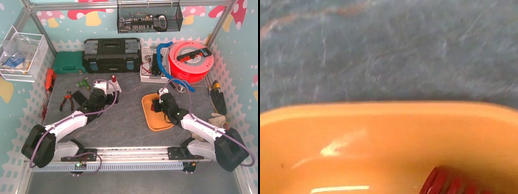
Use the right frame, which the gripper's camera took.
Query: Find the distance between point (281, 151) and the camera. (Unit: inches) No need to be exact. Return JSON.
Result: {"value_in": 6}
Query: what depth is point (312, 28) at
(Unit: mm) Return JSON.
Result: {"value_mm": 254}
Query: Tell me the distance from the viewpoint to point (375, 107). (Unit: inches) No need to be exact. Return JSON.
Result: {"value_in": 6}
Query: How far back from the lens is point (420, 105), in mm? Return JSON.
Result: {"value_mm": 146}
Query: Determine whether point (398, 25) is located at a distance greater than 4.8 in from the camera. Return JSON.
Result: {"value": true}
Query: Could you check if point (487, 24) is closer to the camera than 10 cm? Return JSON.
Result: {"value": false}
